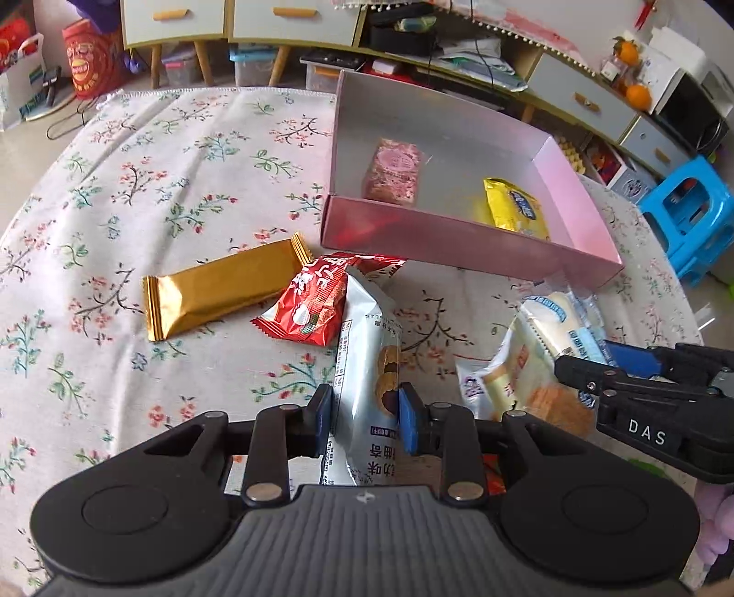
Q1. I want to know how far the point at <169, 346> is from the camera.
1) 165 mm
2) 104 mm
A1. 1) 165 mm

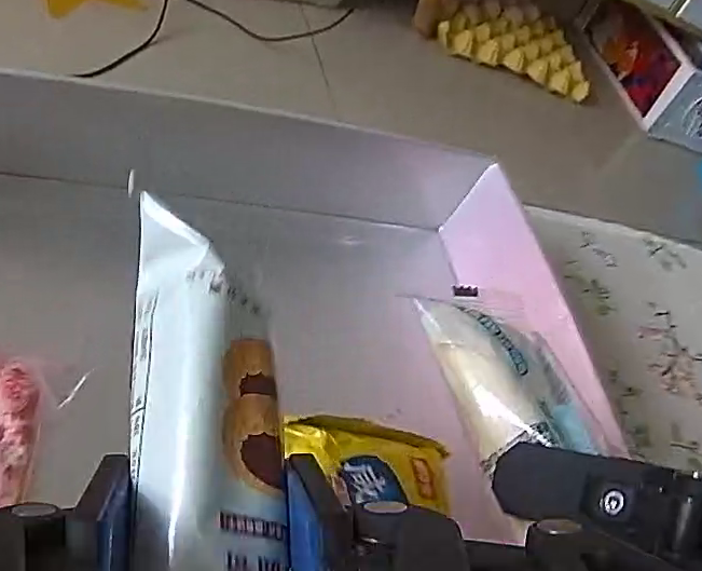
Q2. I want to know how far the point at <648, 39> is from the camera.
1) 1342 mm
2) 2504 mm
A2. 1) 1342 mm

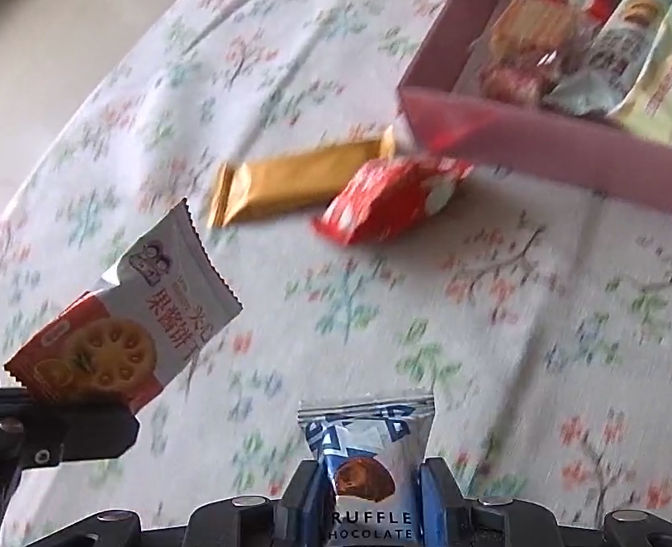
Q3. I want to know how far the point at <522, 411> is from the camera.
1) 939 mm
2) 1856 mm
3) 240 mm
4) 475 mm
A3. 3) 240 mm

